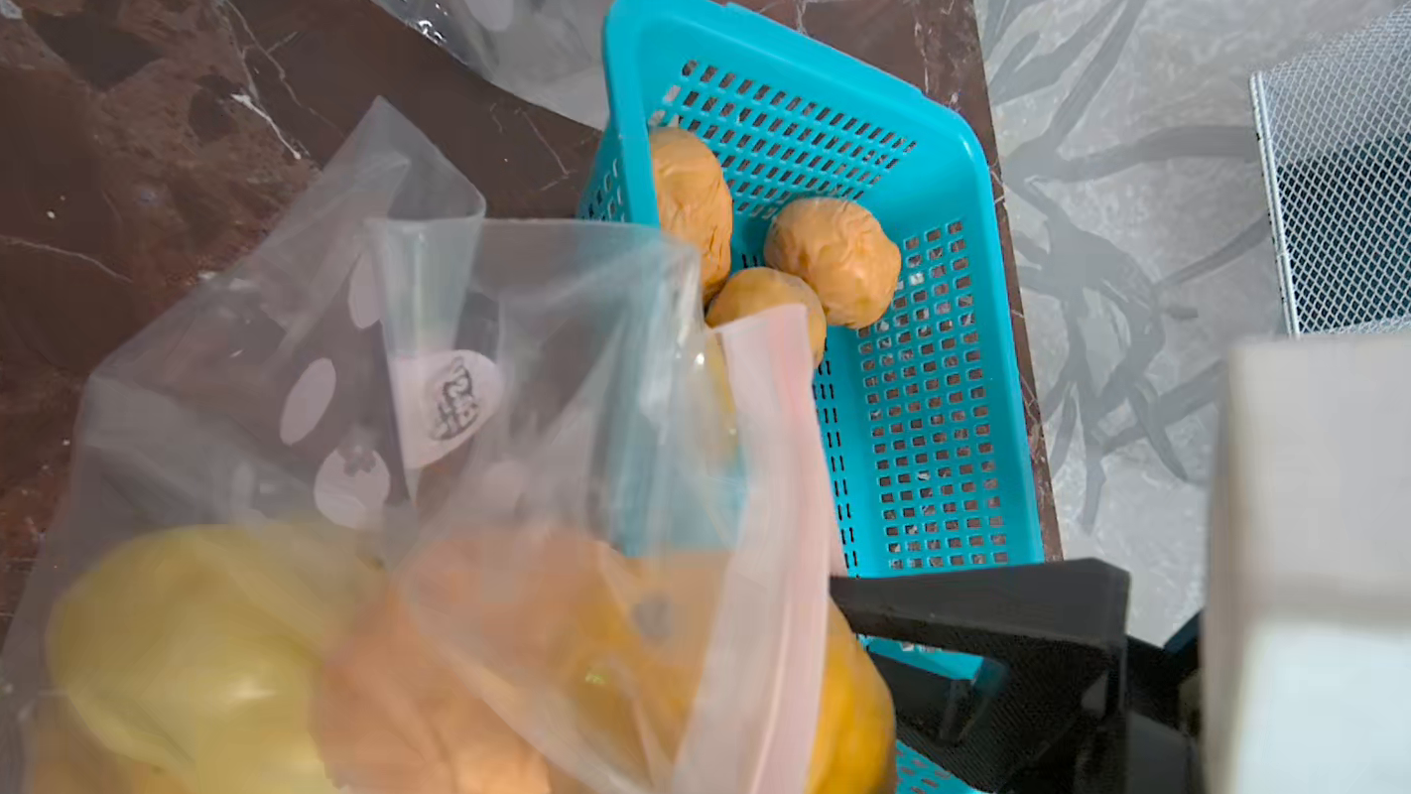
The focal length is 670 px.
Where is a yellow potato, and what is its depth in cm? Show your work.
Location: (826, 241)
Edges: (785, 206), (889, 304)
Size in pixels = √((889 - 785)² + (304 - 206)²) = 143 px
True size ≈ 8.4 cm
Depth = focal length × true size / size in pixels = 670 × 8.4 / 143 = 39.4 cm
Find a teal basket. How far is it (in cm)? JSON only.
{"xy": [806, 121], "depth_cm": 33.9}
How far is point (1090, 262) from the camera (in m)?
0.660
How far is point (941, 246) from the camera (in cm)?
41.4
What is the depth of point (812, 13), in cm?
47.7
